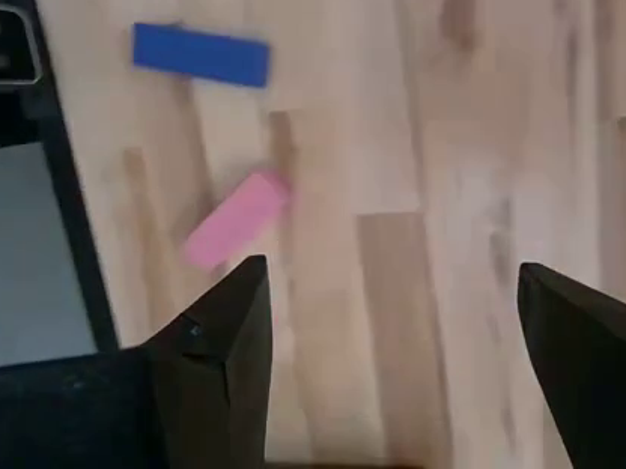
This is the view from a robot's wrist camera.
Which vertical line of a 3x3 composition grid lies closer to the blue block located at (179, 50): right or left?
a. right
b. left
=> b
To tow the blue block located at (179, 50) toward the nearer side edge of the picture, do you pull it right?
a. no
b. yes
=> a
